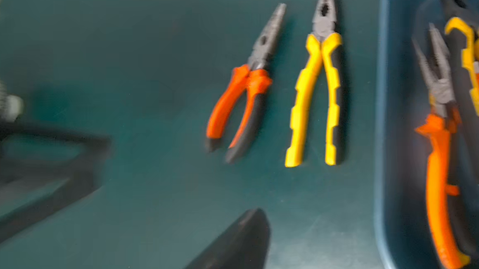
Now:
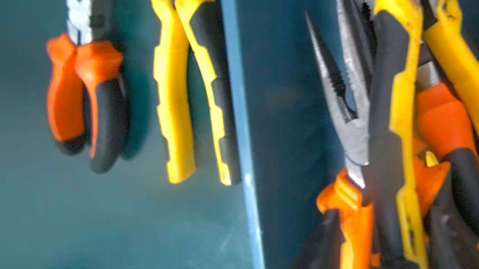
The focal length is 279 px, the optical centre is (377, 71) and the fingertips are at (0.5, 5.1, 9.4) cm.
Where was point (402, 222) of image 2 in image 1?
[475, 100]
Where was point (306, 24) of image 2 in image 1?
[411, 42]
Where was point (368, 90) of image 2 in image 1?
[448, 63]
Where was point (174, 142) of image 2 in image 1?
[298, 132]
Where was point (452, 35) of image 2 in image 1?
out of view
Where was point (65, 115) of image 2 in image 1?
[220, 120]
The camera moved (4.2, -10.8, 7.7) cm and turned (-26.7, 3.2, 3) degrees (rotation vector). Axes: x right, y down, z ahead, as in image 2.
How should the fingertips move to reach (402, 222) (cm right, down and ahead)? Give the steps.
In image 1: (475, 100)
Lens distortion: small
With the camera's turn undone = (475, 100) rotated by (26.7, -3.2, -3) degrees = (461, -39)
Parallax in y = -39 - 222 = -261 px
Pixels from centre = -39 - 71 = -110 px
Depth = (focal length · move down - pixels from centre · move ahead) / parallax = (279 · (-10.8) - (-110) · 7.7) / (-261) = (-3013.2 - (-847)) / (-261) = -2166.2 / (-261) = 8.3 cm
Right of the camera ≈ 0.7 cm
Down from the camera ≈ 4.2 cm
Offset = (right, down, depth) - fingertips = (0.7, 4.2, 8.3) - (0.5, 5.1, 9.4) = (0.2, -0.9, -1.1) cm
Between the fingers? maybe
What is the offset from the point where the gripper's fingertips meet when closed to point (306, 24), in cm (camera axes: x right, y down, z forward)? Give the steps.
In image 1: (411, 42)
Lens distortion: small
With the camera's turn undone = (411, 42) rotated by (26.7, -3.2, -3) degrees = (394, -109)
Parallax in y = -109 - 24 = -133 px
Pixels from centre = -109 - 71 = -180 px
Depth = (focal length · move down - pixels from centre · move ahead) / parallax = (279 · (-10.8) - (-180) · 7.7) / (-133) = (-3013.2 - (-1386)) / (-133) = -1627.2 / (-133) = 12.2 cm
Right of the camera ≈ -3.1 cm
Down from the camera ≈ -1.9 cm
Offset = (right, down, depth) - fingertips = (-3.1, -1.9, 12.2) - (0.5, 5.1, 9.4) = (-3.6, -7.0, 2.8) cm
Between the fingers? no
